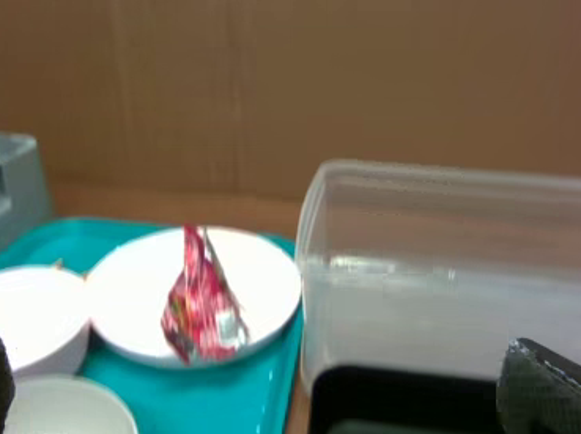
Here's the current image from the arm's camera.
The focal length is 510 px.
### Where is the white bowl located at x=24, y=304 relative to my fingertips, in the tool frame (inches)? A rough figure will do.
Left by 7 inches; down by 7 inches; forward by 10 inches

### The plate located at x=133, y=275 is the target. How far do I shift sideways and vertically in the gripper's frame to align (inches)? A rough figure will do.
Left by 4 inches; down by 8 inches

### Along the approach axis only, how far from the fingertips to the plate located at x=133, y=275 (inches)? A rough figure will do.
~12 inches

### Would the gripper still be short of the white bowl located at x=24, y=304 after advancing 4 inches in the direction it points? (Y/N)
Y

